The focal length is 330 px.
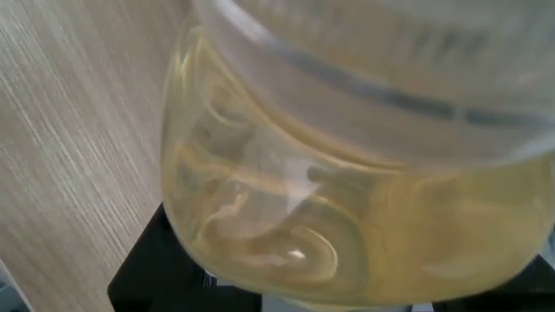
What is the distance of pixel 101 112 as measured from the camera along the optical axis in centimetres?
32.7

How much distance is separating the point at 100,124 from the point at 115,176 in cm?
5.4

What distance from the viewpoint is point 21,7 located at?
29.4 cm

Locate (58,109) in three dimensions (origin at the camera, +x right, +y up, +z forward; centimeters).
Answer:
(-20.2, 4.3, 30.0)

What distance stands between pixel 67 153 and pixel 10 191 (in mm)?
51

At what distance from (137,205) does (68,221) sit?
0.063 m

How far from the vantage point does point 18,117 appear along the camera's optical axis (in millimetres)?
279

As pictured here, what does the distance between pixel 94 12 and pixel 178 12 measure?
0.105 meters

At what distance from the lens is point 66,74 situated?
0.310 m

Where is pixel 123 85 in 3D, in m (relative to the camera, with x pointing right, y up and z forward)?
(-0.164, 0.075, 0.347)

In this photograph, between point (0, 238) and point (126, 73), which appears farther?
point (126, 73)

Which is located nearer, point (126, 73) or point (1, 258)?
point (1, 258)

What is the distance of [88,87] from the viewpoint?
12.68 inches

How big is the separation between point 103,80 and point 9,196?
13.5 centimetres

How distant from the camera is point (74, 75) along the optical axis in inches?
12.38

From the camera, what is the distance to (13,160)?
0.272m

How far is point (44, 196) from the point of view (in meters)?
0.283

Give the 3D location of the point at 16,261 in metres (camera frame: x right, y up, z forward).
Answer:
(-0.208, -0.084, 0.263)

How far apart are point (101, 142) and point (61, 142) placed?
0.114ft

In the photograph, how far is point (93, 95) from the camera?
325 mm
